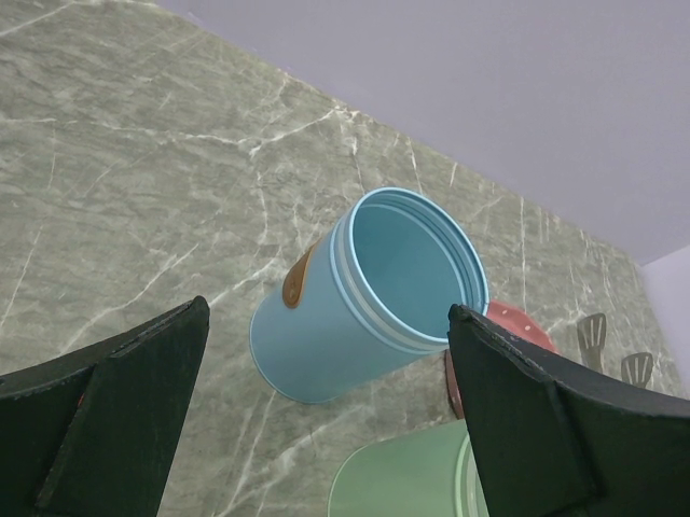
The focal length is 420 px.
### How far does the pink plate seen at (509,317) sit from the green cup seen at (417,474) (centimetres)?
It's about 31.2 cm.

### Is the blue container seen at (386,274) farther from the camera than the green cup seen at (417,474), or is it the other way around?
The blue container is farther.

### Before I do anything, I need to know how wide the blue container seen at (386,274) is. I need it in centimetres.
About 9.0 cm, judging by the image.

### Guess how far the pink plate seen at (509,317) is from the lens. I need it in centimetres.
Roughly 50.7 cm.

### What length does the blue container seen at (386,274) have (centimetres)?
Probably 18.5 cm.

